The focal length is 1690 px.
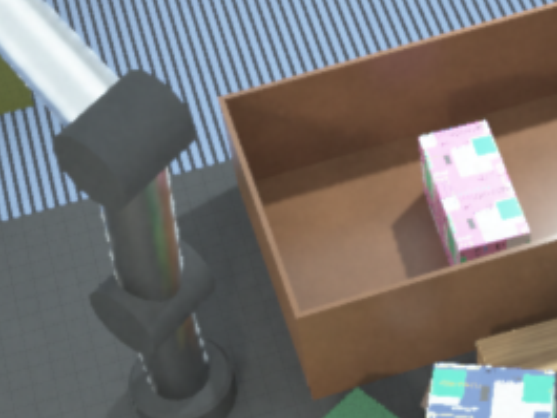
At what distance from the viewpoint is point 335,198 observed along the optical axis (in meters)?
1.579

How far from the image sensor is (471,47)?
5.083ft

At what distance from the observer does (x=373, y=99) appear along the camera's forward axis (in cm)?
156.6

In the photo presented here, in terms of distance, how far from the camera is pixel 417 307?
138.4 cm

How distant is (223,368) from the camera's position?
143.3 cm

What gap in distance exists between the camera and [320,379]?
1422 mm

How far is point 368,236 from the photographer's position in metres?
1.545
